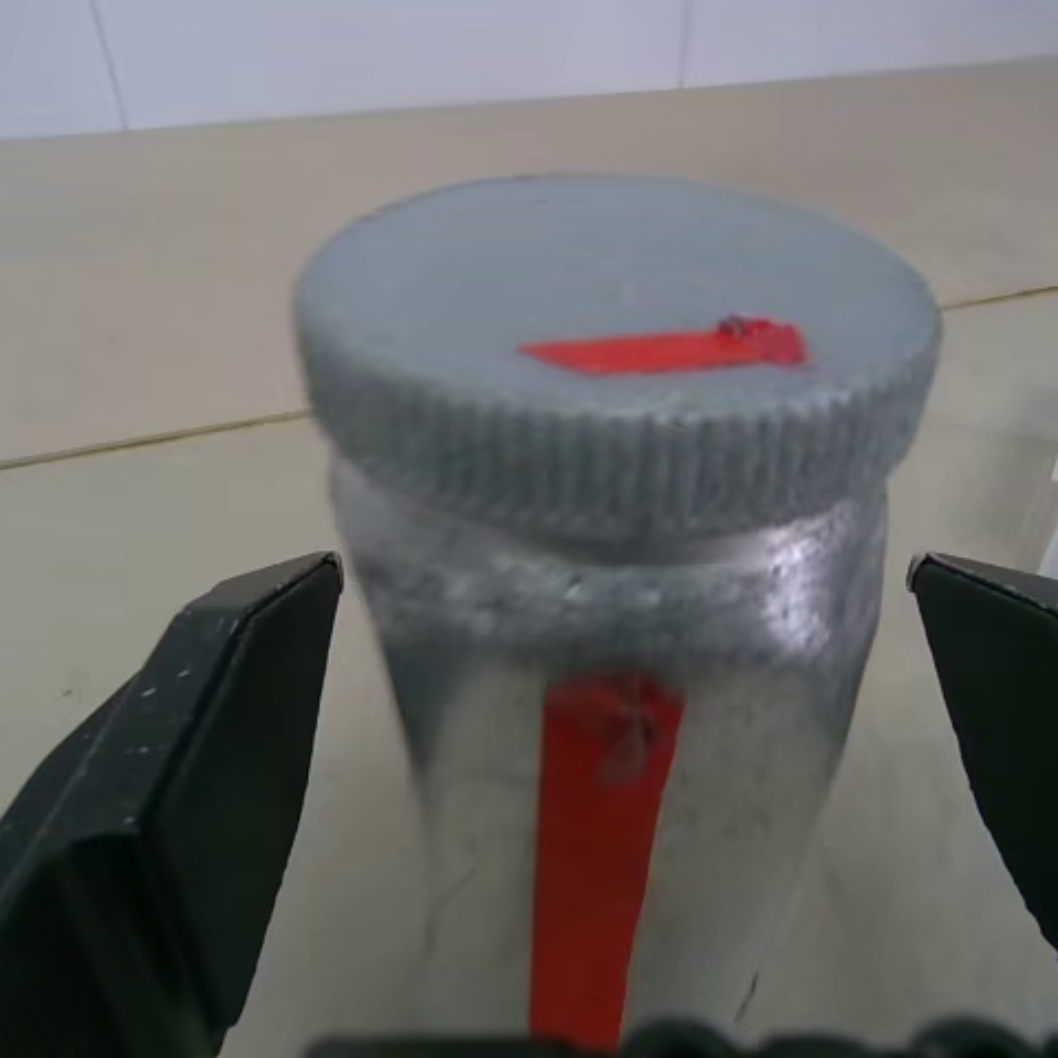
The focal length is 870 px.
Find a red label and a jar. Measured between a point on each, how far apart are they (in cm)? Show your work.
Red label: at (746, 340), depth ≈ 5.8 cm
Jar: at (627, 644), depth ≈ 6.3 cm
Offset in the image plane ≈ 2.2 cm
Depth offset = 6.3 - 5.8 = 0.5 cm
Straight-line distance = sqrt(offset in the image plane^2 + depth offset^2) = sqrt(2.2^2 + 0.5^2) = 2.3 cm
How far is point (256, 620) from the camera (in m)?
0.075
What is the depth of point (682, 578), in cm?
6.3
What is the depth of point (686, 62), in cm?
66.9
